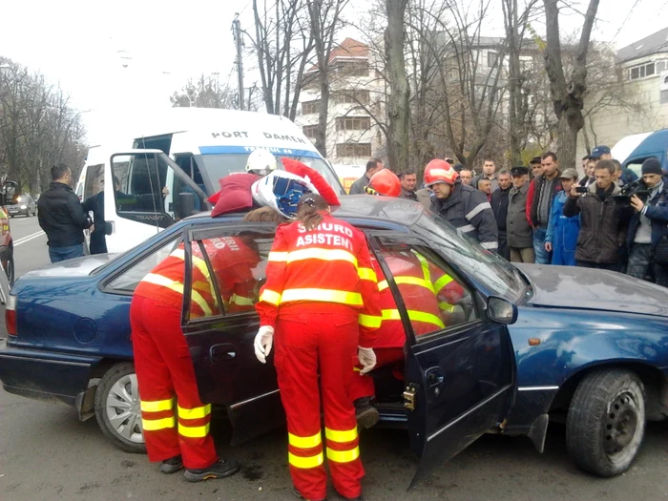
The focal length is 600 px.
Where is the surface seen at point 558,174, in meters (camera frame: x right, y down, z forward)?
(2.82, -0.96, 7.52)

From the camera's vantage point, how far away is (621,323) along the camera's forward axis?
3.41 metres

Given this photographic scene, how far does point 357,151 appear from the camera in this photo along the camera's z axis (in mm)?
48000

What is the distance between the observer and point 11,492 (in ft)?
11.9

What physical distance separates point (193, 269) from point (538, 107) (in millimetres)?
33404

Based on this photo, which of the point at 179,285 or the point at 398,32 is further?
the point at 398,32

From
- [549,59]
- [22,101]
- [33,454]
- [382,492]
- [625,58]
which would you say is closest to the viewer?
[382,492]

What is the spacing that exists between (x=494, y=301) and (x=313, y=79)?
18.9 metres

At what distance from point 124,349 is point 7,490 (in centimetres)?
105

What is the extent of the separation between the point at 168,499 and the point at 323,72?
17.8 m

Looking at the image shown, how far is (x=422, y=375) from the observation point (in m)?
2.95

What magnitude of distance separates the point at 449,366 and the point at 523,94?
2063cm

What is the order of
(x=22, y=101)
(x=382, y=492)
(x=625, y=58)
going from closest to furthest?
(x=382, y=492) < (x=625, y=58) < (x=22, y=101)

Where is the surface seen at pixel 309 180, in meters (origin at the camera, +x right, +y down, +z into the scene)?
(-0.14, -0.41, 3.52)

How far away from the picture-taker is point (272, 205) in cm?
342

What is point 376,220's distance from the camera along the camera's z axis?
3.55 meters

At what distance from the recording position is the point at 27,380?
405cm

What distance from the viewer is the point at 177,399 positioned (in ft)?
11.8

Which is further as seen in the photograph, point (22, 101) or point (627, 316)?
point (22, 101)

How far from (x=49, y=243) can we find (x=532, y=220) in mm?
6258

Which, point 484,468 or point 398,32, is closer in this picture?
point 484,468

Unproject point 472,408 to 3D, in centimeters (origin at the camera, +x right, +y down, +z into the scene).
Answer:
(74, 85, 321)

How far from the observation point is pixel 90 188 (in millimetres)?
9688
